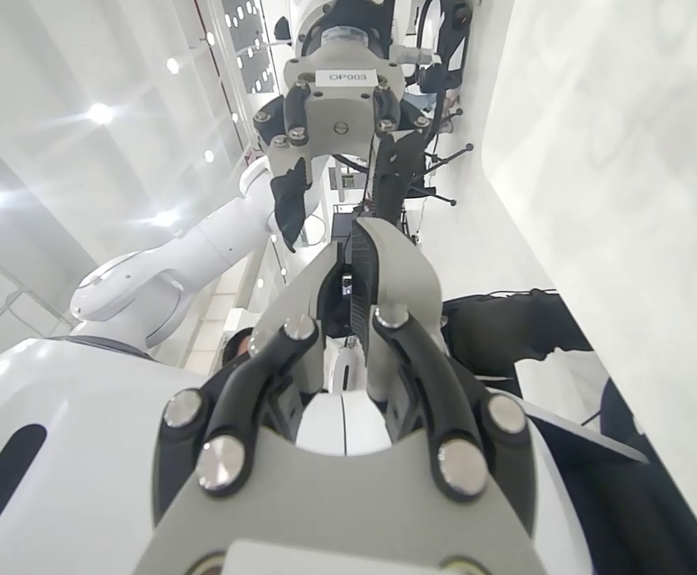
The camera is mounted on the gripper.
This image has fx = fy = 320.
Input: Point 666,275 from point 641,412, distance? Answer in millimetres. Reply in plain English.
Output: The actual distance between point 666,275 and point 641,412 is close to 99 mm.
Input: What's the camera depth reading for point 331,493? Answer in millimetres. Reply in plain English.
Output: The range from the camera to point 331,493 is 62 mm.
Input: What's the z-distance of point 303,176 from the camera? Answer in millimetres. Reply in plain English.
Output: Seen from the camera, point 303,176 lies at a depth of 149 mm.
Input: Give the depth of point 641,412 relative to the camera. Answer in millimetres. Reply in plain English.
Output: From the lens, point 641,412 is about 236 mm away.
